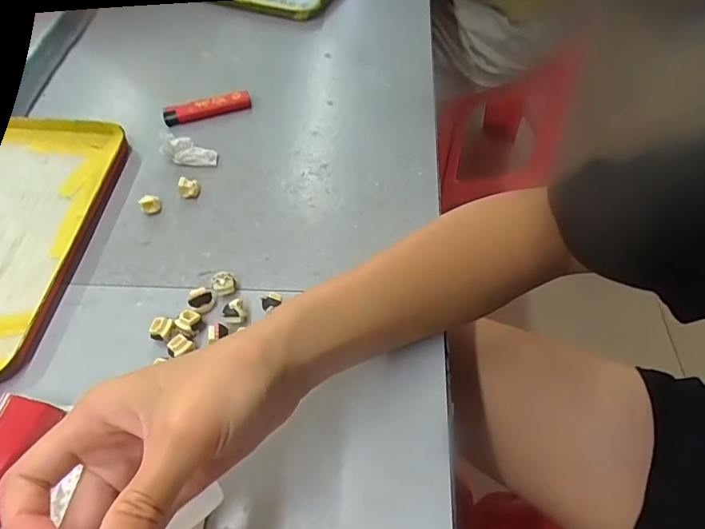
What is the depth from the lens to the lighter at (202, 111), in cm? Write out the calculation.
Edges: (163, 118), (250, 98)
True span parallel to the image plane ≈ 8.1 cm
Apparent span = √((250 - 163)² + (118 - 98)²) = 89 px
Focal length ≈ 480 px
Distance = focal length · true span / apparent span = 480 · 8.1 / 89 = 43.7 cm
